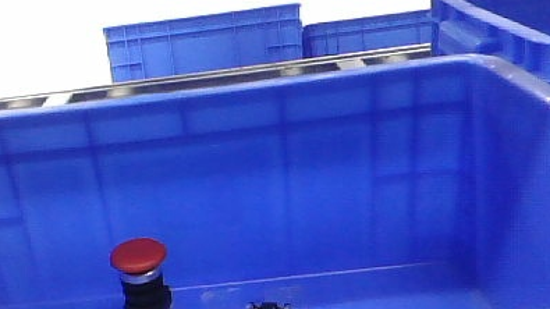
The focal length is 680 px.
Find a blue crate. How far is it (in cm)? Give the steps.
Location: (233, 39)
Edge pixels: (109, 55), (301, 31)
Apparent span = √((301 − 109)² + (55 − 31)²) = 193 px
Physical span ≈ 38.6 cm
Distance = focal length × physical span / apparent span = 680 × 38.6 / 193 = 136.0 cm
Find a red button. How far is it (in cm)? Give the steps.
Location: (139, 255)
Edge pixels: (110, 256), (165, 256)
Apparent span = 165 − 110 = 55 px
Physical span ≈ 3.6 cm
Distance = focal length × physical span / apparent span = 680 × 3.6 / 55 = 44.5 cm
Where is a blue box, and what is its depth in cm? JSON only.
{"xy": [493, 21], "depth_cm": 56.0}
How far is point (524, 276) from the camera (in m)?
0.415
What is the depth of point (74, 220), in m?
0.510
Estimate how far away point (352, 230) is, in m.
0.513
